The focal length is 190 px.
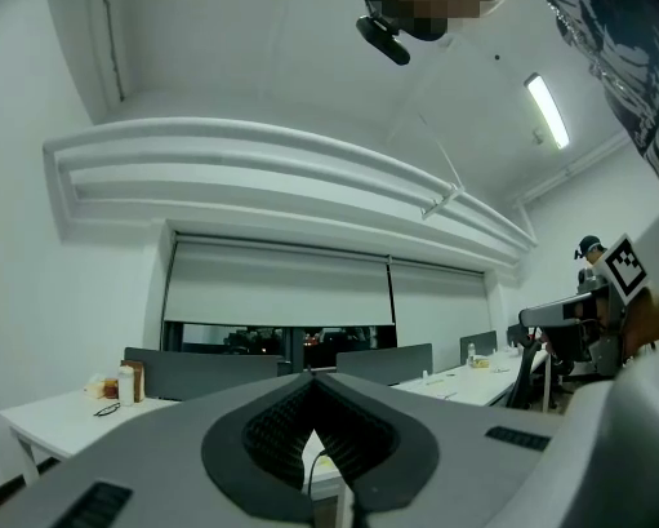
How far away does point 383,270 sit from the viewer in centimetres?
172.4

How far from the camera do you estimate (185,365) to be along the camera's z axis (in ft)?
2.340

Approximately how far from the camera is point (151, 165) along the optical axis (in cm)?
95.4

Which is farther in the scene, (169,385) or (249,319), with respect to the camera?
(249,319)

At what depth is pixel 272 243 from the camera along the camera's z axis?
1375 mm

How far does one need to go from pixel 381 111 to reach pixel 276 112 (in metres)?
1.076

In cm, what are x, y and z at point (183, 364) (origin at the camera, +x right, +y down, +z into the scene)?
(-69.7, 47.9, 71.3)

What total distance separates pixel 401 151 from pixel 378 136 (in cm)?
35.5

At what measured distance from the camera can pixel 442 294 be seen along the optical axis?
6.306 feet

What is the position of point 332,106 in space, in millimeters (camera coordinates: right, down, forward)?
(55, -1613, 1720)

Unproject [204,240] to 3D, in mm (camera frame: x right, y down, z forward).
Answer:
(-869, -176, 1202)

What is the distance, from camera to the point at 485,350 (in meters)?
1.558

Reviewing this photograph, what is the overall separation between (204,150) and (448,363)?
2591mm

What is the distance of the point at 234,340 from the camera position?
1194mm

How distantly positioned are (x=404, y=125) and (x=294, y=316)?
2312mm

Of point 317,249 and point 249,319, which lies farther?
point 317,249

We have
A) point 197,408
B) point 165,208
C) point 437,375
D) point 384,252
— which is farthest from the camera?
point 384,252

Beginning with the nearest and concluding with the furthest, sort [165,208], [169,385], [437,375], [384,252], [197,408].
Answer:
[197,408], [169,385], [165,208], [437,375], [384,252]

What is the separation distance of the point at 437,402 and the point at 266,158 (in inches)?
46.94

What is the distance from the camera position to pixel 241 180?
1.156 m

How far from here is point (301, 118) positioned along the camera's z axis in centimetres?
171.3

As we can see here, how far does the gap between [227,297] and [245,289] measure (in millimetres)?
131

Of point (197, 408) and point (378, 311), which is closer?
point (197, 408)
